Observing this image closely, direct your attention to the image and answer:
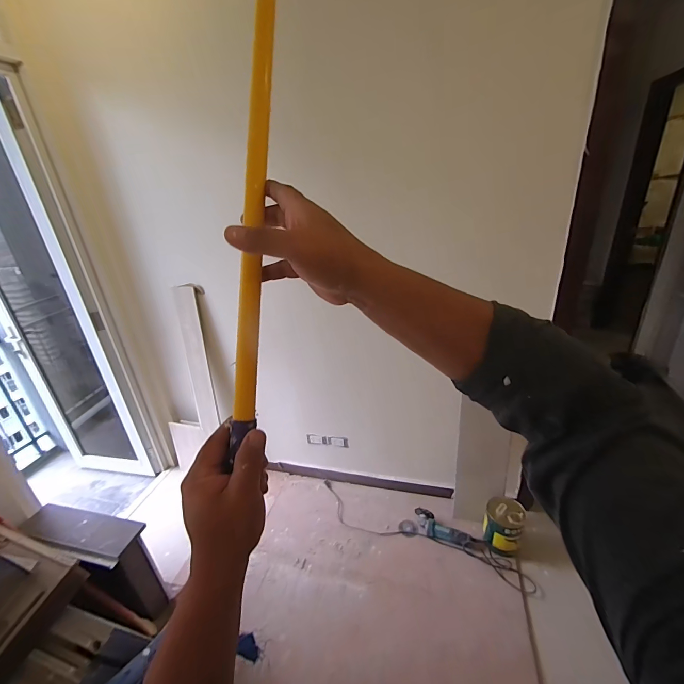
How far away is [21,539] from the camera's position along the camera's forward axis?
107.9 centimetres

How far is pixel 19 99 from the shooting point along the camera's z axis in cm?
133.8

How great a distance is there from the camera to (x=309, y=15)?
114.4 cm

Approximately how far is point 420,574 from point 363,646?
1.118ft

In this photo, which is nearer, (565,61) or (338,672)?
(565,61)

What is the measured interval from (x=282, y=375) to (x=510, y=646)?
147.9 cm

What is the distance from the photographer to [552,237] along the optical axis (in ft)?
3.94

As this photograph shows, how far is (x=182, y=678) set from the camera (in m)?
0.27

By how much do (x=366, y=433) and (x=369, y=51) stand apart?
1607 millimetres

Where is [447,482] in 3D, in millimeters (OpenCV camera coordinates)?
(512, 682, 1663)

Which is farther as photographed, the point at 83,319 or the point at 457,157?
the point at 83,319

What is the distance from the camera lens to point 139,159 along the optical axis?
59.76 inches

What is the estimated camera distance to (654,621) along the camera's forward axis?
0.20 metres

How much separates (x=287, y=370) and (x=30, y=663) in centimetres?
134.1

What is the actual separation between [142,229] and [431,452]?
70.21 inches

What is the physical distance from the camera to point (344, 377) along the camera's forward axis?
1.80 m

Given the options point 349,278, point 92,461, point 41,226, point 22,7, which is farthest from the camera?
point 92,461

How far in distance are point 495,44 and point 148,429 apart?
237.9 centimetres

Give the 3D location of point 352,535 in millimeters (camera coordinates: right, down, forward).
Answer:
(48, 916, 1627)

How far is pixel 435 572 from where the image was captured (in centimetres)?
144.7

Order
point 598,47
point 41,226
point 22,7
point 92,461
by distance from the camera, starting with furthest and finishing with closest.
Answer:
point 92,461, point 41,226, point 22,7, point 598,47

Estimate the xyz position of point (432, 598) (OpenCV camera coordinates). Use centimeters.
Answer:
(36.4, 103.6, 138.7)

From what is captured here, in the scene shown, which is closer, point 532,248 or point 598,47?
point 598,47
